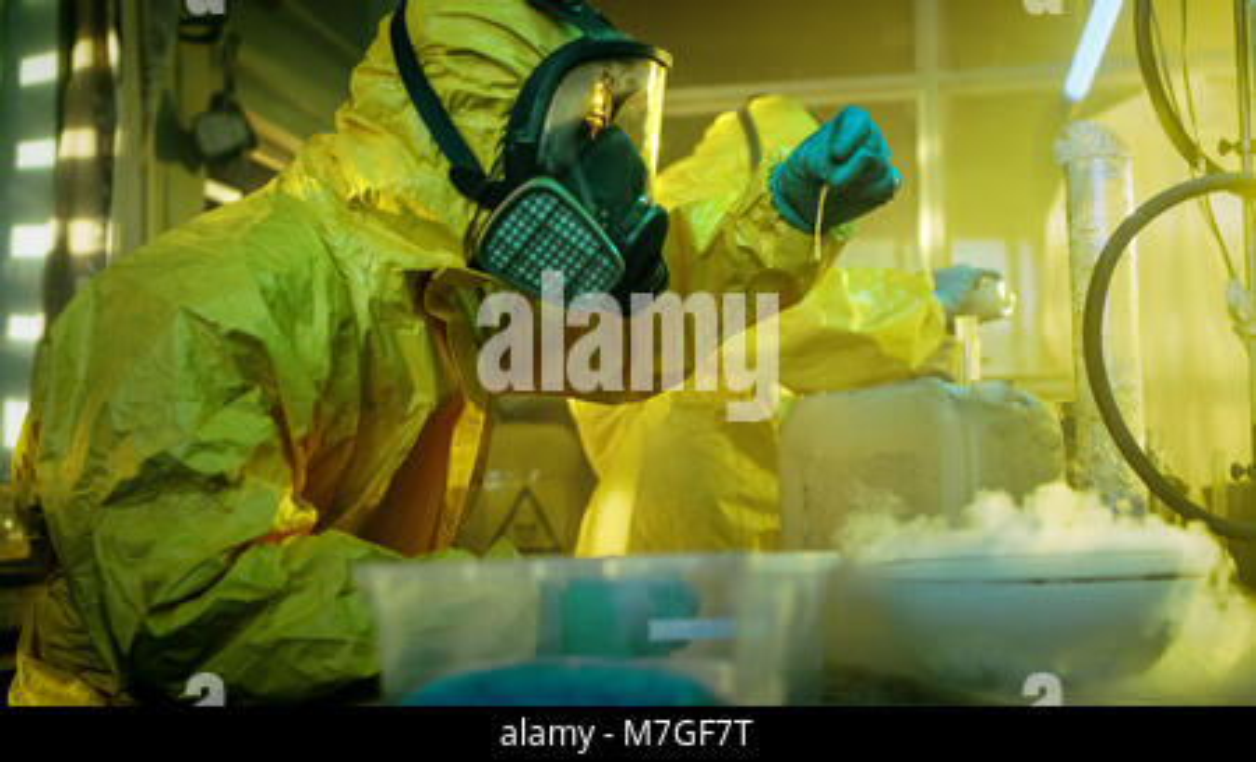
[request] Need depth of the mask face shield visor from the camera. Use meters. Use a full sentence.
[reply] The mask face shield visor is at a depth of 1.42 metres.
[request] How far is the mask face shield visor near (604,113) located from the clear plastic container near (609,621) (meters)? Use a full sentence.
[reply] The actual distance between the mask face shield visor near (604,113) and the clear plastic container near (609,621) is close to 0.53 metres.
